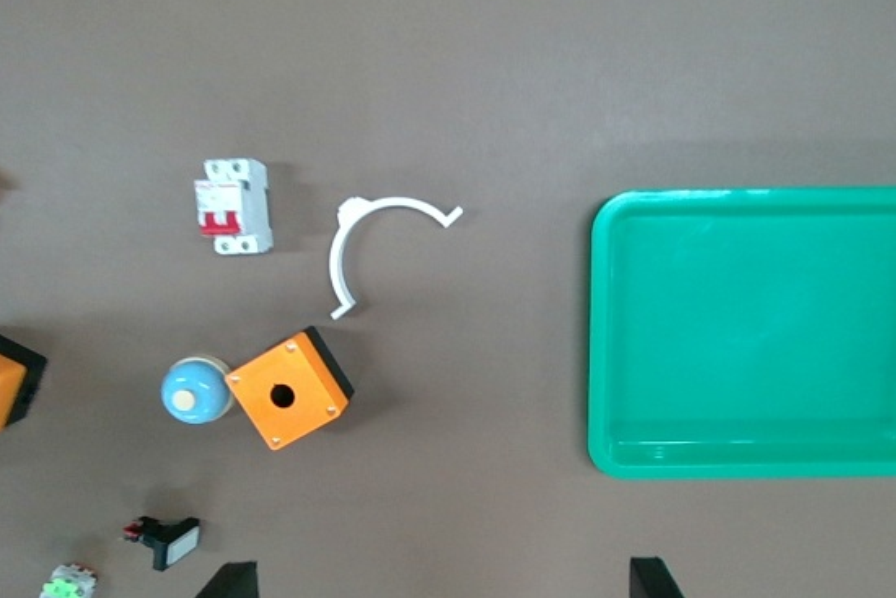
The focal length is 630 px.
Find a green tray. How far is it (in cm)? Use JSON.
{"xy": [777, 329], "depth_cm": 58.2}
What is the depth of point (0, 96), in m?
0.55
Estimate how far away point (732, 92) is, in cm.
53.7
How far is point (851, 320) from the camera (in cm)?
57.9
